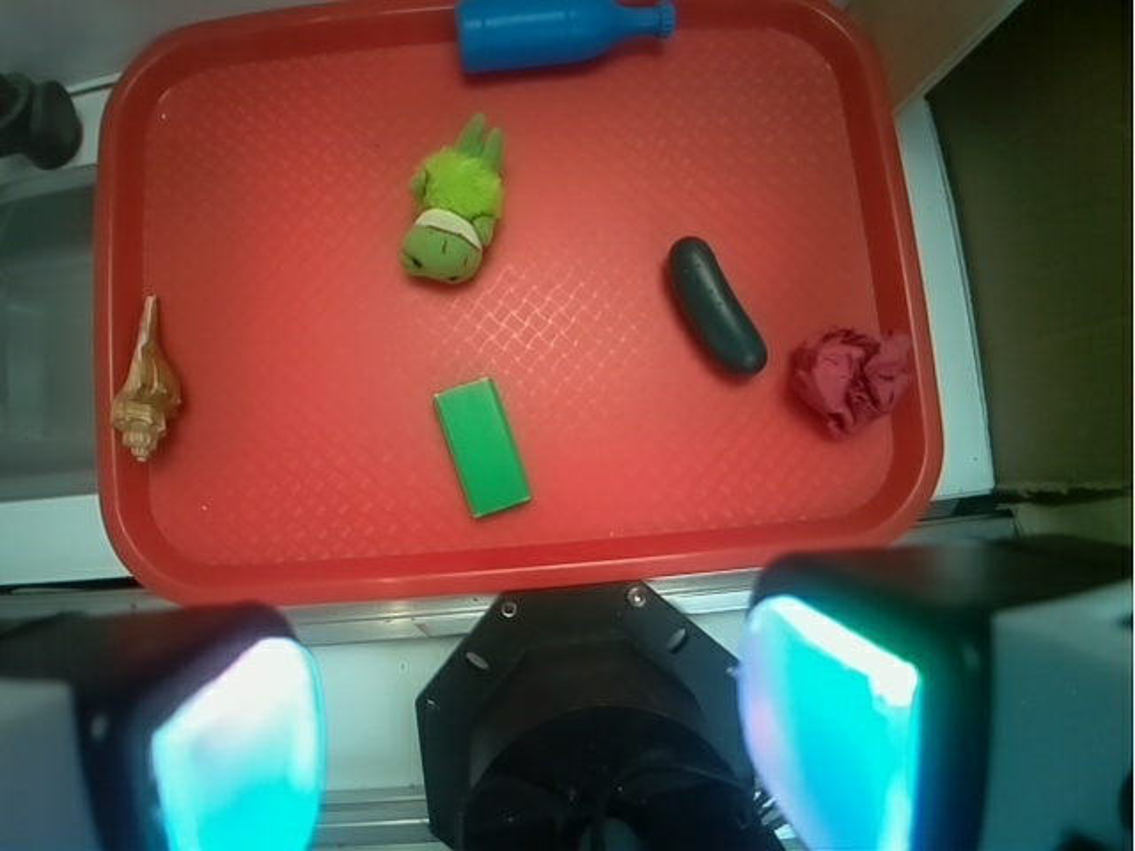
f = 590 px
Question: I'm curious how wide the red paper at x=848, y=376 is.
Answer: approximately 5.1 cm

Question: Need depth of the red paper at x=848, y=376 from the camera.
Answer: approximately 27.0 cm

